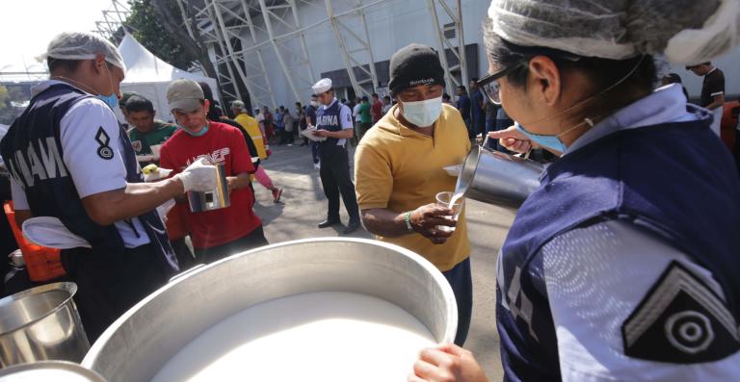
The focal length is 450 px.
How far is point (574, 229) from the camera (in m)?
0.606
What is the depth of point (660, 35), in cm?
63.2
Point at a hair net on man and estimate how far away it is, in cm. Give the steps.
Location: (82, 48)
Edges: (49, 44), (119, 53)
Apparent span = sqrt((119 - 49)^2 + (53 - 44)^2) = 71 px
Physical span ≈ 22.7 cm
Distance from the camera = focal length * physical span / apparent span = 450 * 22.7 / 71 = 143.9 cm
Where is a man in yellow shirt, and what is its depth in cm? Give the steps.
Location: (418, 171)
Edges: (401, 50), (456, 342)
Apparent span = sqrt((456 - 401)^2 + (342 - 50)^2) = 297 px
Physical span ≈ 100.6 cm
Distance from the camera = focal length * physical span / apparent span = 450 * 100.6 / 297 = 152.4 cm
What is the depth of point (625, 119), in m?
0.669
